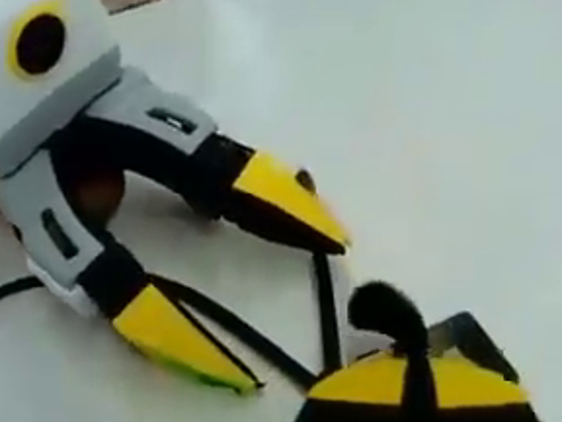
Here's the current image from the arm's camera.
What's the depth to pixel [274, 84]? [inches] 12.6in
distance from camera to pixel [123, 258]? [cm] 13.5cm
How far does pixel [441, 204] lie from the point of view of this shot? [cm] 18.2cm
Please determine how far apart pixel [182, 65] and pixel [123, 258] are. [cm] 31.4cm
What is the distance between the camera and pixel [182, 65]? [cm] 40.0cm
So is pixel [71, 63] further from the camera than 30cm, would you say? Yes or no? no
